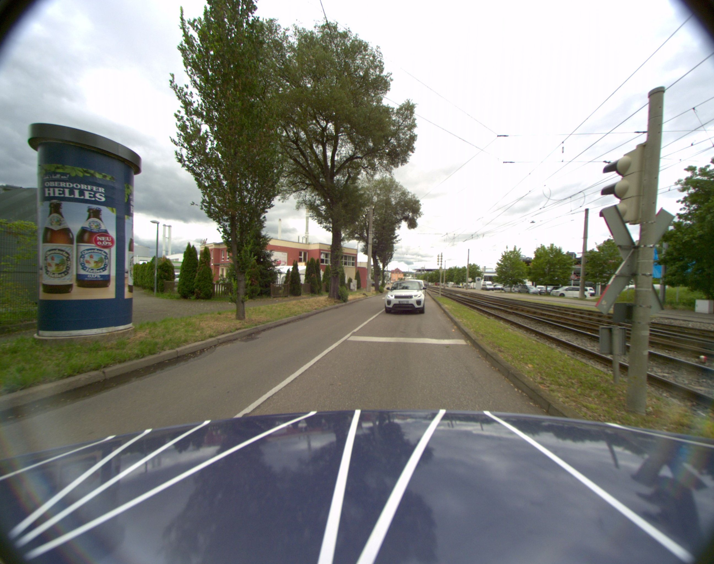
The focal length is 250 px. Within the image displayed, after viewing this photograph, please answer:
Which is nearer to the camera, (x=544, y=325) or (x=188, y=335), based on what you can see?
(x=188, y=335)

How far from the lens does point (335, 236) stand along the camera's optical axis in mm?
16683

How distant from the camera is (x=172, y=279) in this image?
56.8 feet

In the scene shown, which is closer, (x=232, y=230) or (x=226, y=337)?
(x=226, y=337)

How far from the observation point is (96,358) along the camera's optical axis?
4683 millimetres

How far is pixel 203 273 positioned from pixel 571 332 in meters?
18.3

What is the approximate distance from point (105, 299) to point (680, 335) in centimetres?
1742

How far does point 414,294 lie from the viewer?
1195 centimetres

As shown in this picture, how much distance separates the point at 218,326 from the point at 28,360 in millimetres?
3758

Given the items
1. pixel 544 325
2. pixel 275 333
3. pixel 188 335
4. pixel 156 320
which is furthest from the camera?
pixel 544 325

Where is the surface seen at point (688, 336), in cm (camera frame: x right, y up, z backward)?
(1171, -184, -889)

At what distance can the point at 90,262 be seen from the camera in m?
4.92

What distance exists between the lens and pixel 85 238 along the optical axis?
4848mm

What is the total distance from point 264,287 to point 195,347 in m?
12.9

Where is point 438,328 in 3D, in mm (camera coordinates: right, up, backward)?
(2788, -1523, -8687)

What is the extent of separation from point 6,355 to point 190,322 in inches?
158

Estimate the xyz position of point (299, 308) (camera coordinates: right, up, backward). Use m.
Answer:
(-3.10, -1.24, -13.07)

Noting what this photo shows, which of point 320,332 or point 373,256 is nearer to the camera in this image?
point 320,332

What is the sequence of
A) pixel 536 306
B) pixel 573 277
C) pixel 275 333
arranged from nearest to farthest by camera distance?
pixel 275 333 < pixel 536 306 < pixel 573 277

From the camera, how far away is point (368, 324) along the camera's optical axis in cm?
1000

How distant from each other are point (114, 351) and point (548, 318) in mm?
16893

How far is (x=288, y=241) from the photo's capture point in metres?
36.8

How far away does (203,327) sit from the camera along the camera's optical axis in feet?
24.9
